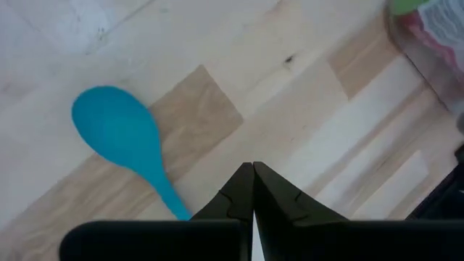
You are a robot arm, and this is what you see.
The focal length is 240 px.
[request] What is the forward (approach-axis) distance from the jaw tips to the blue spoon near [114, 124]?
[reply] 27 mm forward.
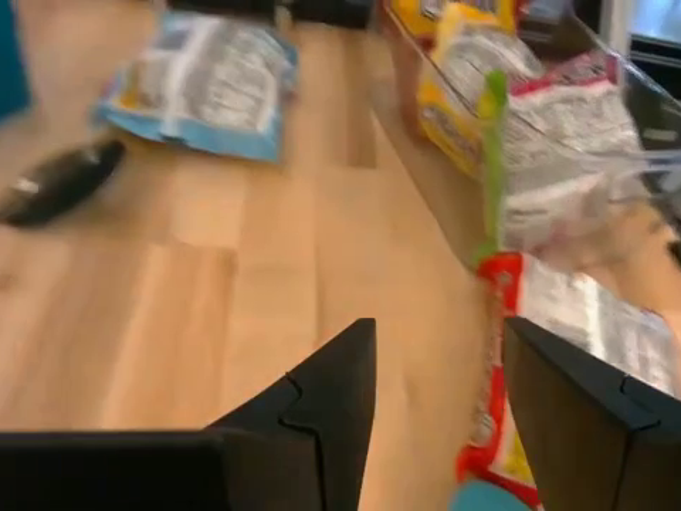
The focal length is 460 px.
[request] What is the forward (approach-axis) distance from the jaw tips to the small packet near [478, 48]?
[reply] 234 mm forward.
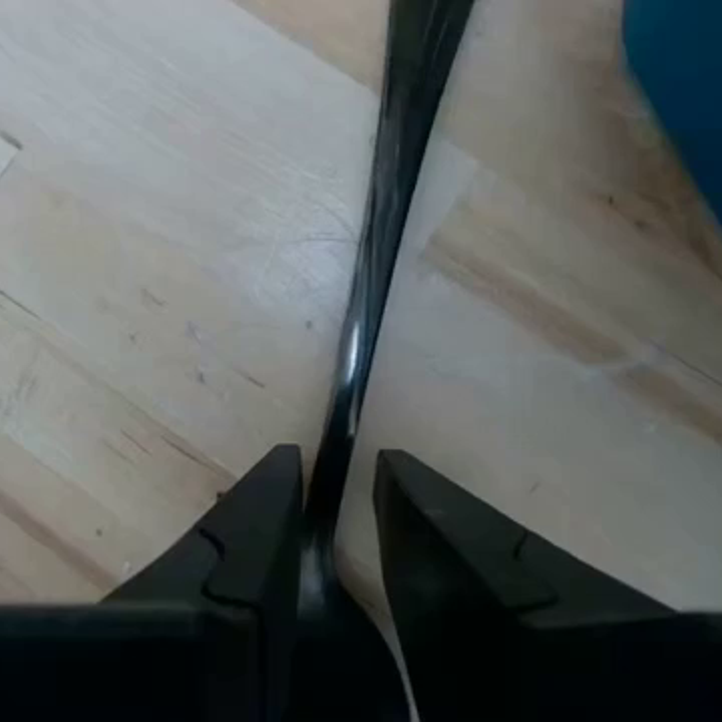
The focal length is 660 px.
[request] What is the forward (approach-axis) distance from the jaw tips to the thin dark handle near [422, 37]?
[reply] 35 mm forward.
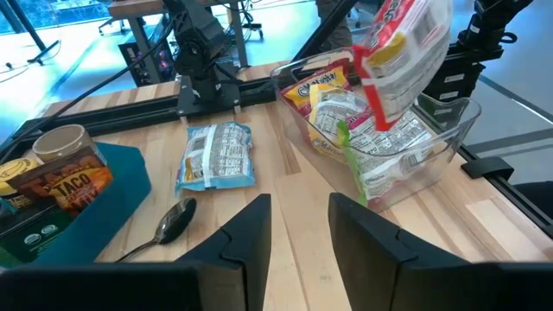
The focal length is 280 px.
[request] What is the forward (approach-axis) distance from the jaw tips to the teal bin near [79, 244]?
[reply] 164 mm forward.
